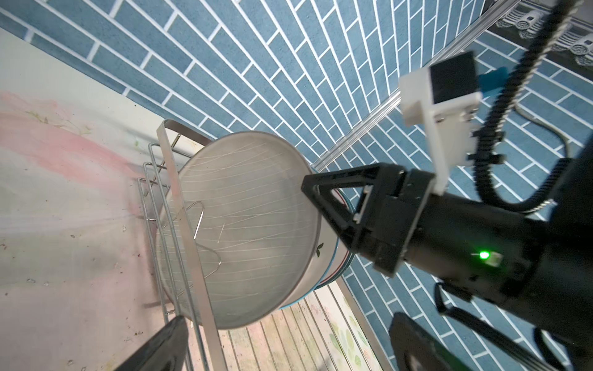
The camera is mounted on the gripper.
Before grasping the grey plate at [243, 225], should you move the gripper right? No.
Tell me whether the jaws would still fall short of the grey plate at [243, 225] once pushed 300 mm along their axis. No.
